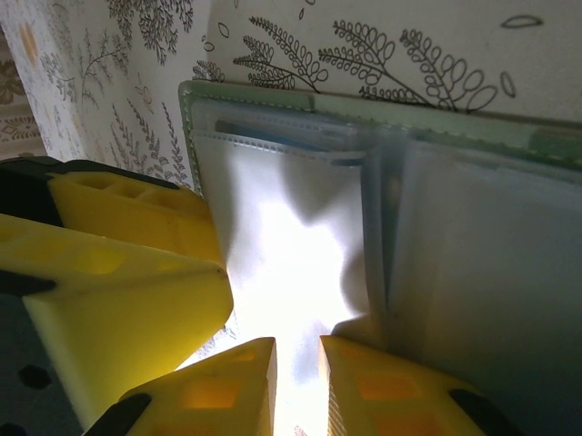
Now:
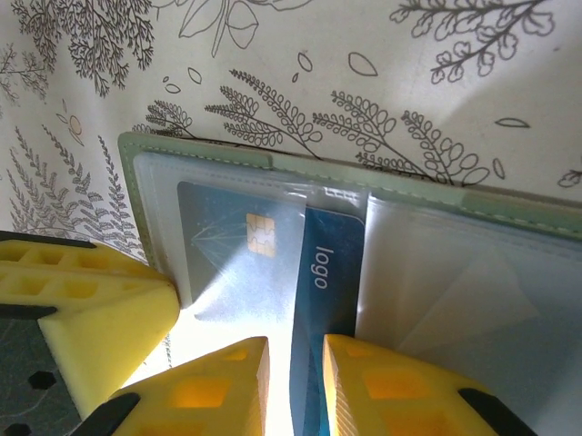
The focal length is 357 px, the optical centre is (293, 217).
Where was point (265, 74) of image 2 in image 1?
[277, 16]
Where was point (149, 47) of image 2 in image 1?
[190, 9]
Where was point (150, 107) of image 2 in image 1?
[194, 68]
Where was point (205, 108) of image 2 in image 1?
[233, 61]
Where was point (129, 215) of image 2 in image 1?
[187, 176]
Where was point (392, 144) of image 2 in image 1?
[392, 73]
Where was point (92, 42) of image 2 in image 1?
[152, 14]
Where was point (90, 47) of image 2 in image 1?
[151, 19]
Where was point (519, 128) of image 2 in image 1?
[530, 27]
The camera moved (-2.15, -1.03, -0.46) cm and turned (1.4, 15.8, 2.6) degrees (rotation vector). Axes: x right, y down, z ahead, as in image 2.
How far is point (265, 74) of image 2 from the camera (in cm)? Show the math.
In image 1: (277, 16)
Lens distortion: small
Corrected for the turn = (277, 16) rotated by (-1.4, -15.8, -2.6) degrees = (166, 20)
Parallax in x = 166 - 265 = -99 px
Pixels from centre = 166 - 293 = -127 px
Depth = (focal length * move right - pixels from centre * move ahead) / parallax = (357 * (-2.15) - (-127) * (-0.46)) / (-99) = (-767.55 - 58.42) / (-99) = -825.97 / (-99) = 8.3 cm
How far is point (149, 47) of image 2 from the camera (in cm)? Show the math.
In image 1: (190, 9)
Lens distortion: small
Corrected for the turn = (190, 9) rotated by (-1.4, -15.8, -2.6) degrees = (63, 1)
Parallax in x = 63 - 149 = -86 px
Pixels from centre = 63 - 293 = -230 px
Depth = (focal length * move right - pixels from centre * move ahead) / parallax = (357 * (-2.15) - (-230) * (-0.46)) / (-86) = (-767.55 - 105.8) / (-86) = -873.35 / (-86) = 10.2 cm
